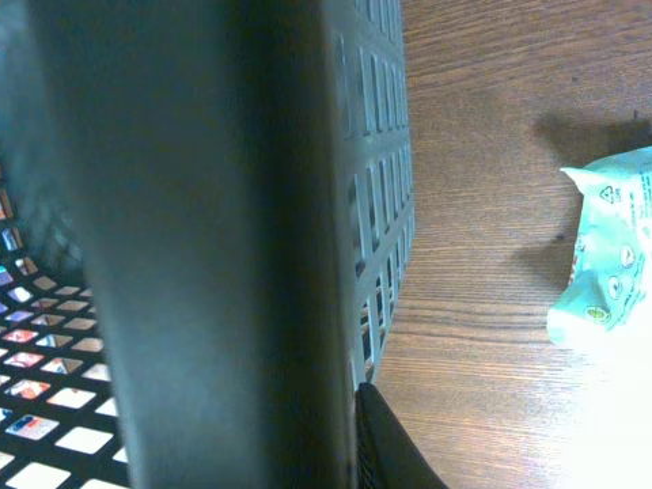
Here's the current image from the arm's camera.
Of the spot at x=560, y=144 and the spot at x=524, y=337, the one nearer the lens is the spot at x=560, y=144.
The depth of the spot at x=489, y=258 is 11.5 inches.
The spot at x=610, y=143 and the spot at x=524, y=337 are 5.2 inches apart.
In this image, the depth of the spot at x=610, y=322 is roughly 9.3 inches.
